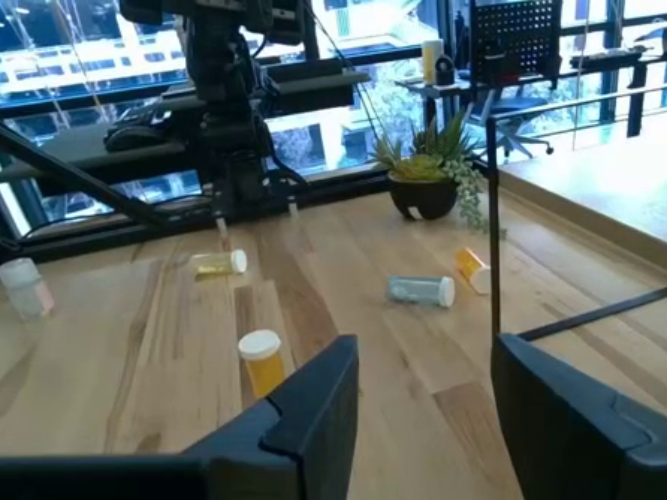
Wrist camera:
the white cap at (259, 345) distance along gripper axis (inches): 7
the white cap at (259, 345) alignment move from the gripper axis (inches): left by 4 / down by 4
